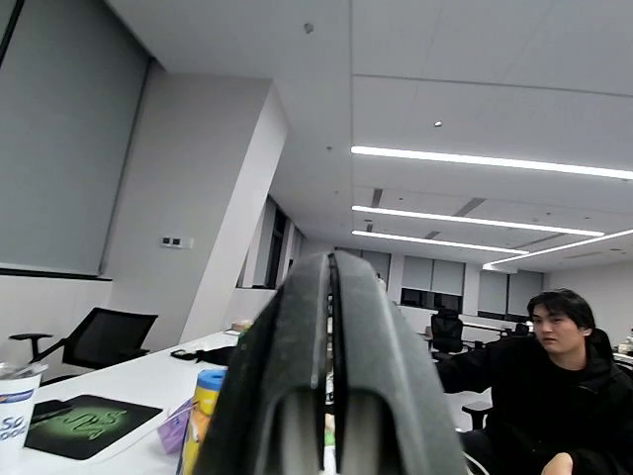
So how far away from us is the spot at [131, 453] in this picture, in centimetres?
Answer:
63.3 centimetres.
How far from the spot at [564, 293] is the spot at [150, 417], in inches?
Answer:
I'd say 54.6 inches.
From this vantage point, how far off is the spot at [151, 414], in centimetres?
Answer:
Approximately 80.9 centimetres.
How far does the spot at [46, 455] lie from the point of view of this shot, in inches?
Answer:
The depth is 22.3 inches.
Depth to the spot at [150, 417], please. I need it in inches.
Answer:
About 31.1 inches from the camera.
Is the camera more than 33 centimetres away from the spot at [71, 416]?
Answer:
yes
